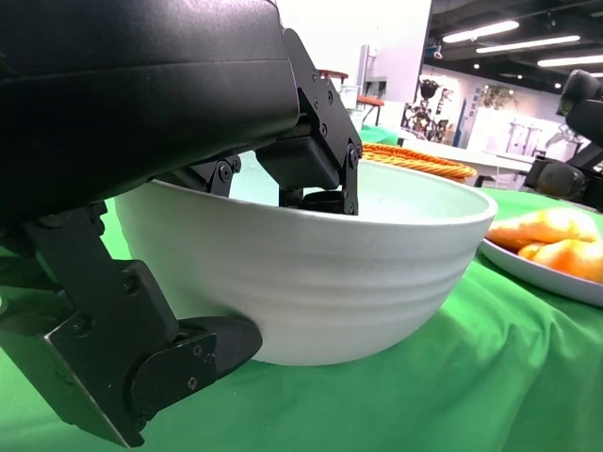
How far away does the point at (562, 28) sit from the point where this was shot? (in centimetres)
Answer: 506.8
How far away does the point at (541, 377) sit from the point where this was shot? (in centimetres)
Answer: 25.3
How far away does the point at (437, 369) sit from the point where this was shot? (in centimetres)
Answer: 21.8
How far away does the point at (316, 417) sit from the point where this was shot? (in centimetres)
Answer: 17.8
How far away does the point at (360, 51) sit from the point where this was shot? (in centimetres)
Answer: 164.2
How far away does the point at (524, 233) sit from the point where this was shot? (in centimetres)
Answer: 36.0
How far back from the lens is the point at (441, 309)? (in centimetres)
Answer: 26.4
